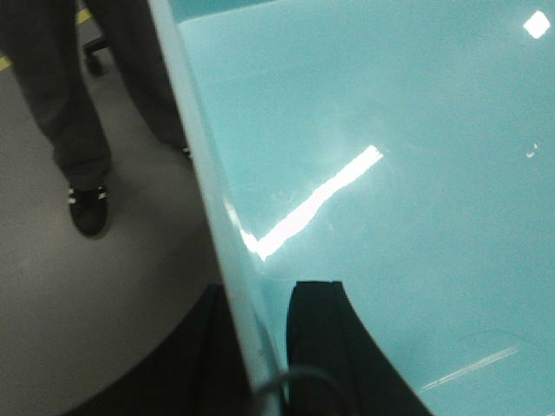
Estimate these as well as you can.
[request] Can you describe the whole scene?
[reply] A shiny turquoise surface, apparently the inside of a bin, fills most of the view and has bright reflections on it. Dark gripper fingers reach in from the bottom, on either side of the bin's rim. At the upper left, someone in dark trousers and dark shoes stands on a grey floor.
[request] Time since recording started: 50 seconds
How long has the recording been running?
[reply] It has been running for 50 seconds.
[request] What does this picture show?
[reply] It shows a close view of a glossy light-blue bin with dark gripper fingers at the bottom edge and a person's legs in the background.
[request] Is it the case that the spot at pixel 116,225 lies farther from the camera than the blue bin at 390,130? Yes or no?
[reply] yes
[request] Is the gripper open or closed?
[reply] The gripper is open, with a gap between its dark fingers.
